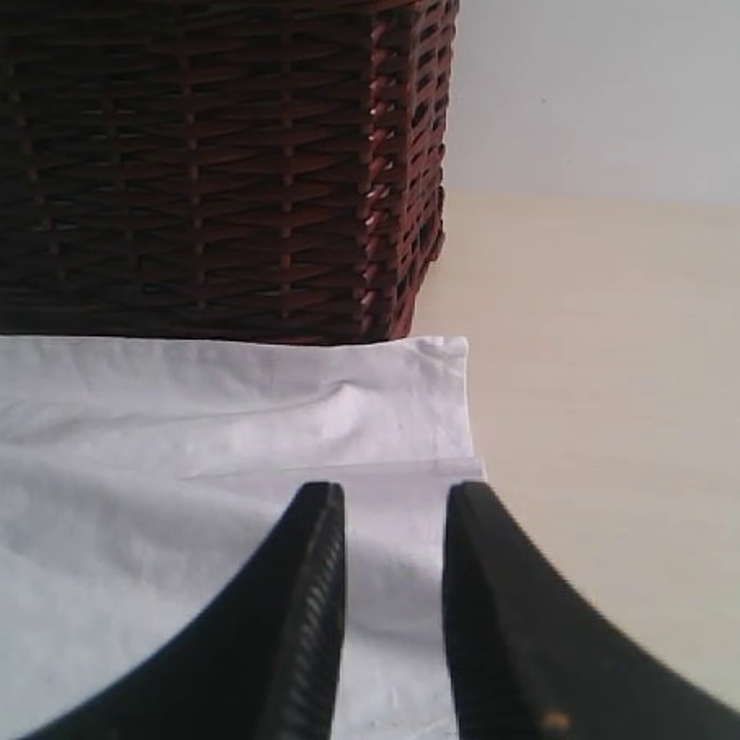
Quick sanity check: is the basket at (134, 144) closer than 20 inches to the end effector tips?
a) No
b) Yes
b)
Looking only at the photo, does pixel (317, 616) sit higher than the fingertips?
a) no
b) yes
a)
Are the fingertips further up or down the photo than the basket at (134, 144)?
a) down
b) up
a)
